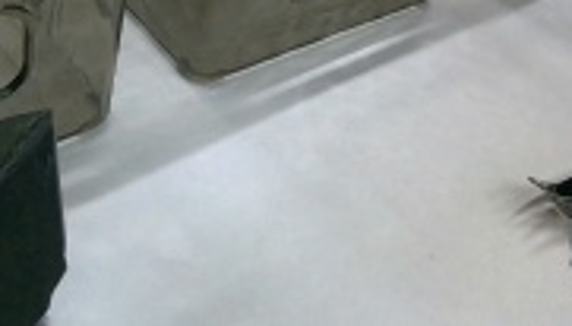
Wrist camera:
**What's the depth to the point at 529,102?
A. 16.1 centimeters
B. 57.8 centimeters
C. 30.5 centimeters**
C

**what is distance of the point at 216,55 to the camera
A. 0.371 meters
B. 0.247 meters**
B

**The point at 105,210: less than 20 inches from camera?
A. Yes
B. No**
A

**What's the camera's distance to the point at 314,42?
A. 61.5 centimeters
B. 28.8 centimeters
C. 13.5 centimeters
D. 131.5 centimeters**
B

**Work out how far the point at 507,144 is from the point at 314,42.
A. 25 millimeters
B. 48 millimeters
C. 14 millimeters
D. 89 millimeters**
D

